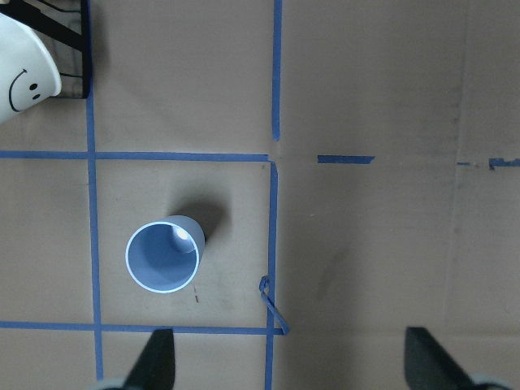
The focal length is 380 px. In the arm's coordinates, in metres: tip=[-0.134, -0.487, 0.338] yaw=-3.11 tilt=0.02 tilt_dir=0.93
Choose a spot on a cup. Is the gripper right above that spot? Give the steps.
Cup: pixel (165, 249)
Going straight down, the gripper lands at: (275, 207)
Offset right in the image ≈ -0.147 m
Offset up in the image ≈ -0.053 m
Image right, in the arm's axes = (cos(yaw), sin(yaw)) = (cos(-3.11), sin(-3.11)) = (-1.000, -0.032)
Image up, in the arm's axes = (-sin(yaw), cos(yaw)) = (0.032, -1.000)
Move = offset right × image right + offset up × image up = -0.147 × (-1.000, -0.032) + (-0.053) × (0.032, -1.000) = (0.145, 0.058) m
Target = tip + move = (-0.134, -0.487) + (0.145, 0.058) = (0.011, -0.429) m
Distance to move = √(0.145² + 0.058²) = 0.156 m
Lined up (within 0.02 m)? 0.156 ≥ 0.02, so no
